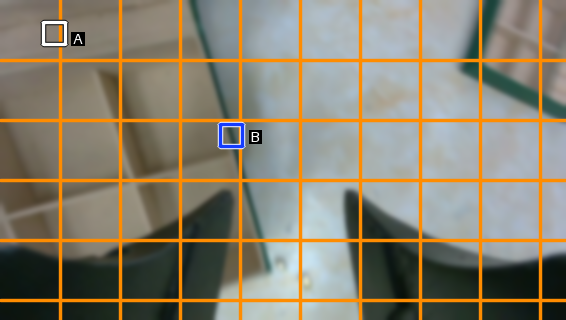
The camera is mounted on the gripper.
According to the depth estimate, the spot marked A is 6.4 inches from the camera.
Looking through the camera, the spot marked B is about 7.6 inches away.
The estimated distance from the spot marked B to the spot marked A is 4.5 inches.
